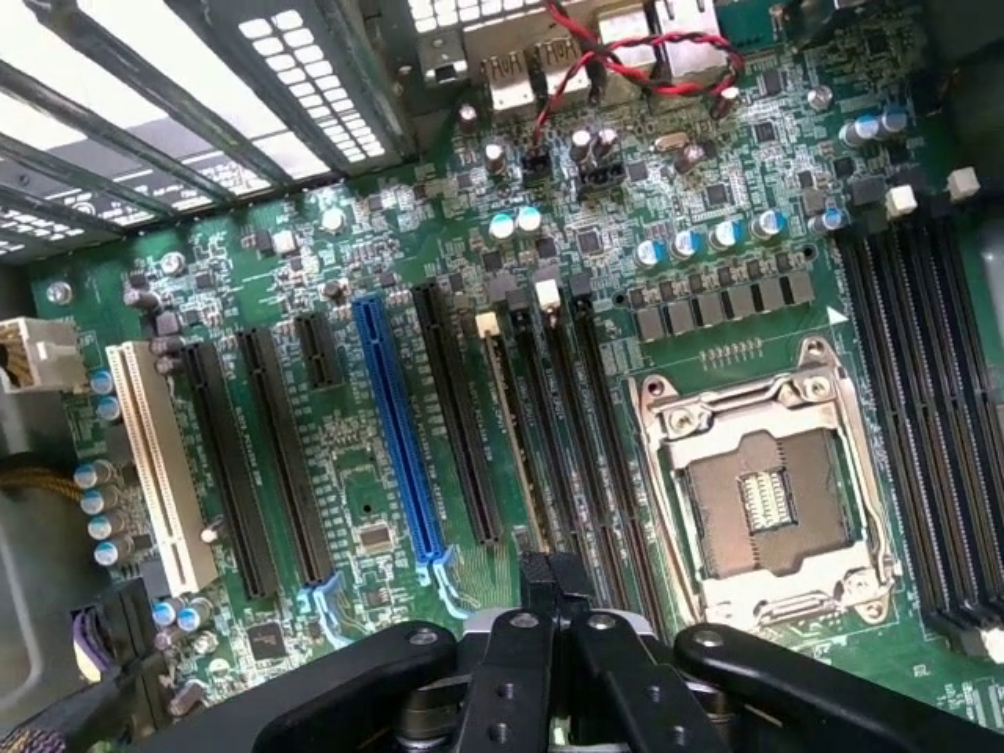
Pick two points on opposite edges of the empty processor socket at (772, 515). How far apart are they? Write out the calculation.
Physical span ~ 8.3 cm
Edges: (744, 383), (794, 618)
Span in the image = sqrt((794 - 744)**2 + (618 - 383)**2) = 240 px
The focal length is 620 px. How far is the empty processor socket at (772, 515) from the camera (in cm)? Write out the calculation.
Distance = focal length * physical span / span in the image = 620 * 8.3 / 240 = 21.4 cm
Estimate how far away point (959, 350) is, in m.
0.209
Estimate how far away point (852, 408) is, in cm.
21.2
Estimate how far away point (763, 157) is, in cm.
21.0
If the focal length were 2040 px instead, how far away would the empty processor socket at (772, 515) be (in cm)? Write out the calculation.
Distance = focal length * physical span / span in the image = 2040 * 8.3 / 240 = 70.5 cm
